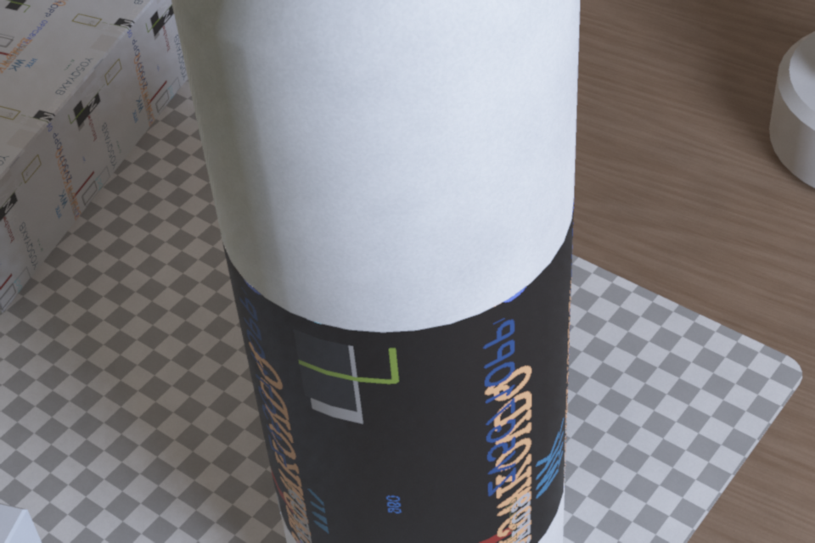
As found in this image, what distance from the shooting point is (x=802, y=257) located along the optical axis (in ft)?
1.834

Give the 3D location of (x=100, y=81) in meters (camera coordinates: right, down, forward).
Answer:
(-0.121, -0.075, 0.585)

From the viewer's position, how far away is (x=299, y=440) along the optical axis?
38.7 cm

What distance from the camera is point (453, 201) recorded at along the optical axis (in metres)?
0.314

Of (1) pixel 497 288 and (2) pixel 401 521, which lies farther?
(2) pixel 401 521

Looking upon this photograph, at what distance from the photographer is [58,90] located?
571mm

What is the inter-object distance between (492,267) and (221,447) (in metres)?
0.208

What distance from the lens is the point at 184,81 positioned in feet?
2.131

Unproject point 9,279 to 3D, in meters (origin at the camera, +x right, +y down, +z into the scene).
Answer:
(-0.150, 0.003, 0.561)

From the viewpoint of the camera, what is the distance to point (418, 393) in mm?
357

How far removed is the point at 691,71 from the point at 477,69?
36.5 cm

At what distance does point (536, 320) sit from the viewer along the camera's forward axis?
36.1cm

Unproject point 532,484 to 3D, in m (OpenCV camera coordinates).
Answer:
(0.034, 0.059, 0.409)

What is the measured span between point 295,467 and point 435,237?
107 millimetres

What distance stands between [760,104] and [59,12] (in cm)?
29.0

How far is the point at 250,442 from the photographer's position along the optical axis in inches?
20.26

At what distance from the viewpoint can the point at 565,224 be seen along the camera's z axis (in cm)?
35.5

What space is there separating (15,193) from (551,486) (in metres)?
0.242

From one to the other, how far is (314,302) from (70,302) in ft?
0.822

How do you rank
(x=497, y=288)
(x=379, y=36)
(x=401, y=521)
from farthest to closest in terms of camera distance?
(x=401, y=521) → (x=497, y=288) → (x=379, y=36)

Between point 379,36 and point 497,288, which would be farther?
point 497,288

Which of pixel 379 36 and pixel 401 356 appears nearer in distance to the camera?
pixel 379 36

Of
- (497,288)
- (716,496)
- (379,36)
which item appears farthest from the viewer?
(716,496)
